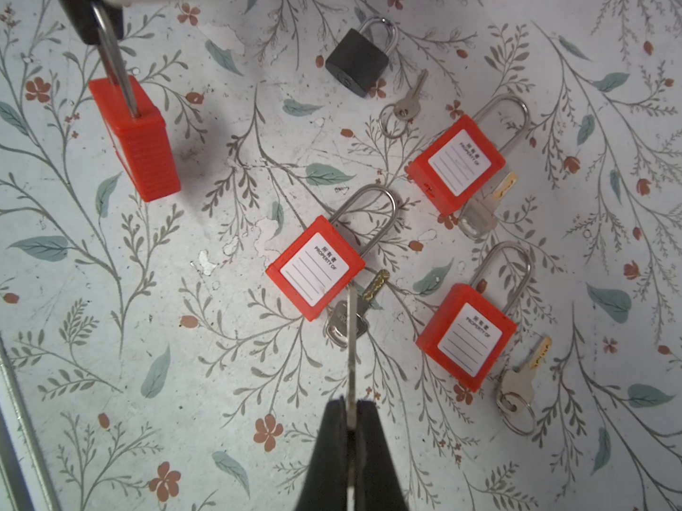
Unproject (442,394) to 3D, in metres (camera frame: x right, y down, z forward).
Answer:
(0.064, 0.081, 0.203)

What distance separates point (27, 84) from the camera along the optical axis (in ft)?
0.66

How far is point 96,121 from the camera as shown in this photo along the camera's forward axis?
202 millimetres

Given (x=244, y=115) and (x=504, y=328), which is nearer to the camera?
(x=504, y=328)

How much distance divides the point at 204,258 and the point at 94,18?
0.12 metres

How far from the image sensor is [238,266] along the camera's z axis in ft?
0.66

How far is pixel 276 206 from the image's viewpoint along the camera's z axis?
204 mm

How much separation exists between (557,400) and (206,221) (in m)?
0.25

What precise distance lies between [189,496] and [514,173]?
275 mm

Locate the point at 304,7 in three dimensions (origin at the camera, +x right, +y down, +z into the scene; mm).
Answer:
(-25, -158, 209)

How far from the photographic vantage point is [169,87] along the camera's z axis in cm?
20.4

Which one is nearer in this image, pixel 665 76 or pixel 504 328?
pixel 504 328

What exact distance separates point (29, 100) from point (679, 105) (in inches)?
17.27

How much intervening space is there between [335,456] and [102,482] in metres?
0.20

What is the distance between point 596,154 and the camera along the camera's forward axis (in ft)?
0.69

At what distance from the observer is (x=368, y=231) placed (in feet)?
0.67

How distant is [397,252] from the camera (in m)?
0.20

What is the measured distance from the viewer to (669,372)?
0.21 metres

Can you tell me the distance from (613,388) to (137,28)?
0.38 meters

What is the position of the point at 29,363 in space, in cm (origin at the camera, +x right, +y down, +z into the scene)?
(-18.2, 5.9, 19.7)
